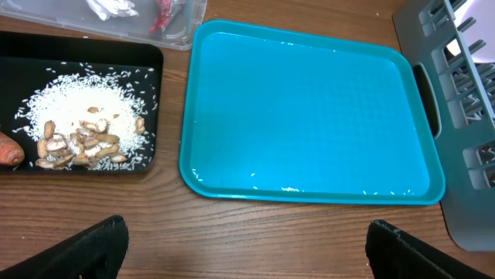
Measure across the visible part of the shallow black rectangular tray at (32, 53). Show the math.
Real size ≈ 18.2 cm
Edges: (79, 173), (81, 39)
Size in pixels = √((81 - 79)² + (173 - 39)²) = 134 px
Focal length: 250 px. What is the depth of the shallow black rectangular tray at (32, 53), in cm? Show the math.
Distance = focal length × real size / size in pixels = 250 × 18.2 / 134 = 34.0 cm
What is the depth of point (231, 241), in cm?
32.0
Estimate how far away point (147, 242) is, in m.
0.30
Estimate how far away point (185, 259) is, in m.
0.30
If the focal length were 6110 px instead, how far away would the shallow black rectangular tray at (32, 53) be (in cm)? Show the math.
Distance = focal length × real size / size in pixels = 6110 × 18.2 / 134 = 829.9 cm
